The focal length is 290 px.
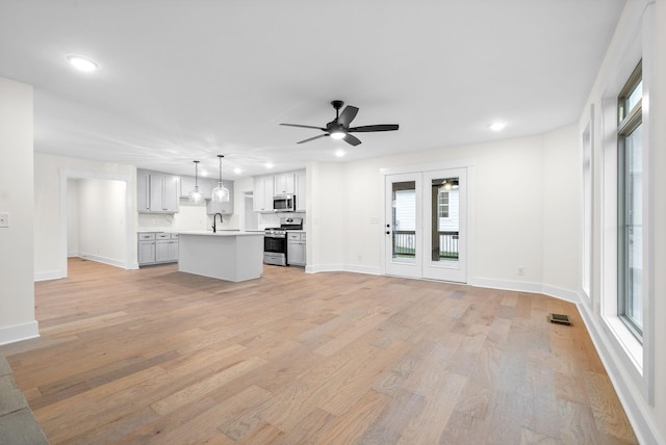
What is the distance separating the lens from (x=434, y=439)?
1.54 m

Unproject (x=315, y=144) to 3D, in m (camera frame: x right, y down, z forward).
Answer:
(-0.30, -1.36, 5.08)

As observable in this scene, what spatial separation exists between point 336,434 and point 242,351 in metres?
1.28

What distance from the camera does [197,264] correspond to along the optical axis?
20.3ft

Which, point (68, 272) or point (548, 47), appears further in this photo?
point (68, 272)

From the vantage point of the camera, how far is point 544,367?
2.29 m

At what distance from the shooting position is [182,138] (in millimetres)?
4660

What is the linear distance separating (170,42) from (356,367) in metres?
2.85

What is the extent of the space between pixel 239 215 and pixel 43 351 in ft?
22.5

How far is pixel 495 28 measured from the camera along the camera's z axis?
2062mm

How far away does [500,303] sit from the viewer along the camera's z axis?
404cm

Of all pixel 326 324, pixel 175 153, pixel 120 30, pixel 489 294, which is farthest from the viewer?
pixel 175 153

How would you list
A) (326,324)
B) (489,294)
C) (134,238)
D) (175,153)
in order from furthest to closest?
(134,238) → (175,153) → (489,294) → (326,324)

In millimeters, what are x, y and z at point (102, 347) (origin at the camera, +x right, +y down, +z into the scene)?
(-2077, 1130, 2645)

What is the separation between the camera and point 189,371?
2.23 metres

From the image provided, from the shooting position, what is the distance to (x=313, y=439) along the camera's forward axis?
154cm

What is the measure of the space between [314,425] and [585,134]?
4265 mm

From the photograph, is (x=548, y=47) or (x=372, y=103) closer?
(x=548, y=47)

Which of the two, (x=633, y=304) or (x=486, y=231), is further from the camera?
(x=486, y=231)

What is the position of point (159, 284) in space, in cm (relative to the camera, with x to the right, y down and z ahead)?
(-312, 111, 528)

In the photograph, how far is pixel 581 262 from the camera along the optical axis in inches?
146

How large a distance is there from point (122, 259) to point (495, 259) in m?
8.38

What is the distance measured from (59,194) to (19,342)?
14.5ft
